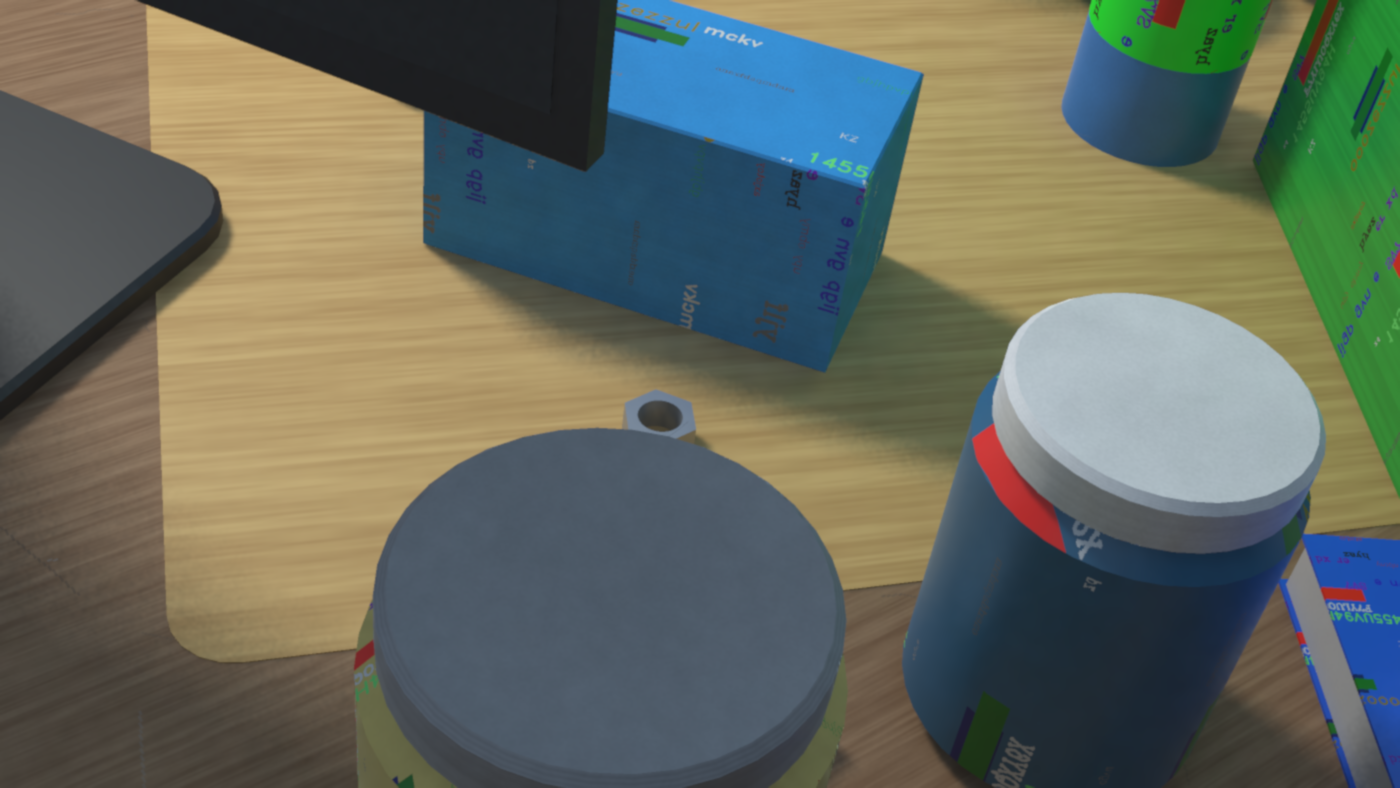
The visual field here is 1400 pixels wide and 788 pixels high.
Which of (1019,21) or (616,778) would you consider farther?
(1019,21)

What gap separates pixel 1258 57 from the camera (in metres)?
0.696

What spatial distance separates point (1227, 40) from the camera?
23.41 inches

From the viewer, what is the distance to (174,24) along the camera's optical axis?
24.57 inches

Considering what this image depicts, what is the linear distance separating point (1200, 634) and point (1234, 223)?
27.6 cm

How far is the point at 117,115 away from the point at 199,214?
0.076 m

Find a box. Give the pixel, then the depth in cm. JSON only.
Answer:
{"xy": [699, 183], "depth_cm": 49.5}

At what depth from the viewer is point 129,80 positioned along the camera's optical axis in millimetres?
596

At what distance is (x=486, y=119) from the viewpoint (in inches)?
14.23

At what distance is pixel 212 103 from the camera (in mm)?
591

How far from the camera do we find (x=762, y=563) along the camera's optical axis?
0.284m

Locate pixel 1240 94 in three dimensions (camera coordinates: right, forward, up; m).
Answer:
(0.211, 0.673, 0.117)

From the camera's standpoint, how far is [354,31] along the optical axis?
0.362 metres

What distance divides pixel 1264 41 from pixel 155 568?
494 millimetres

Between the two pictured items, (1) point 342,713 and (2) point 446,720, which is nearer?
(2) point 446,720

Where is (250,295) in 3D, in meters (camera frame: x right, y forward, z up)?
(-0.136, 0.521, 0.030)

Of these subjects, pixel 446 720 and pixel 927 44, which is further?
pixel 927 44

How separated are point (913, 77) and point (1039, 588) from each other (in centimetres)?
20.5
